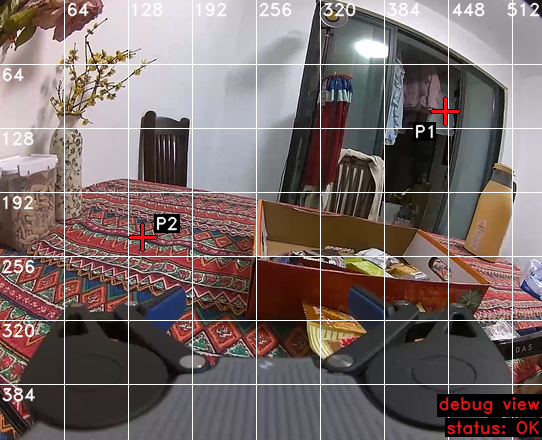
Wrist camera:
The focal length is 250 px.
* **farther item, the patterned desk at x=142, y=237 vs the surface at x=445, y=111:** the surface at x=445, y=111
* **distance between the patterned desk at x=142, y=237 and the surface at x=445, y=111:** 3313 mm
